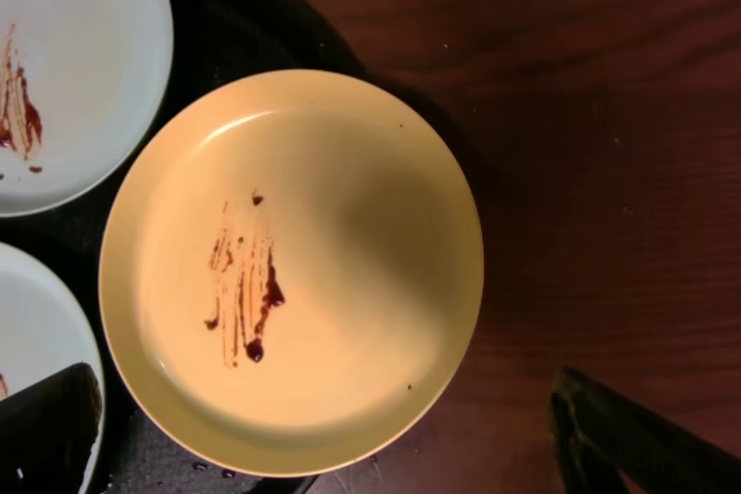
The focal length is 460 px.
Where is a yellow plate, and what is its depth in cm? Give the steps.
Pixel: (295, 185)
Endpoints: (99, 272), (481, 272)
Size in pixels = 481 - 99 = 382 px
True size ≈ 17.3 cm
Distance from the camera = focal length · true size / size in pixels = 460 · 17.3 / 382 = 20.8 cm
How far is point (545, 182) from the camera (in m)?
0.229
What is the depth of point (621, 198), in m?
0.225
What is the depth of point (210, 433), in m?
0.198
